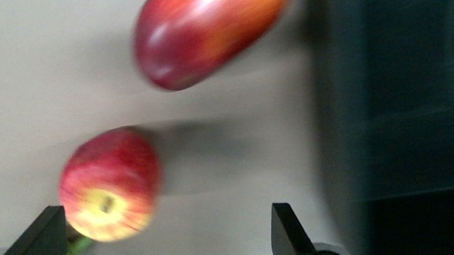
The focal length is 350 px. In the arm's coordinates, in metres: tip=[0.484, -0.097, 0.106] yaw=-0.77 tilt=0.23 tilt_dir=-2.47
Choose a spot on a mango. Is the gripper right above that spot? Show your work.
Mango: at (213, 5)
Spot straight below the gripper: (183, 114)
Offset right in the picture ≈ 0.021 m
Offset up in the picture ≈ 0.089 m
Picture right, in the arm's axes = (cos(yaw), sin(yaw)) = (cos(-0.77), sin(-0.77)) = (0.718, -0.696)
Picture up, in the arm's axes = (-sin(yaw), cos(yaw)) = (0.696, 0.718)
Move = offset right × picture right + offset up × picture up = 0.021 × (0.718, -0.696) + 0.089 × (0.696, 0.718) = (0.077, 0.049) m
Goal = tip + move = (0.484, -0.097) + (0.077, 0.049) = (0.561, -0.048) m
Distance to move = √(0.077² + 0.049²) = 0.091 m
Lined up (within 0.02 m)? 0.091 ≥ 0.02, so no
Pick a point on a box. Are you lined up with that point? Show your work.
Box: at (407, 59)
Spot straight below the gripper: (183, 114)
Offset right in the picture ≈ 0.165 m
Offset up in the picture ≈ 0.043 m
Picture right, in the arm's axes = (cos(yaw), sin(yaw)) = (cos(-0.77), sin(-0.77)) = (0.718, -0.696)
Picture up, in the arm's axes = (-sin(yaw), cos(yaw)) = (0.696, 0.718)
Move = offset right × picture right + offset up × picture up = 0.165 × (0.718, -0.696) + 0.043 × (0.696, 0.718) = (0.148, -0.084) m
Goal = tip + move = (0.484, -0.097) + (0.148, -0.084) = (0.632, -0.181) m
Distance to move = √(0.148² + (-0.084)²) = 0.170 m
Lined up (within 0.02 m)? 0.170 ≥ 0.02, so no
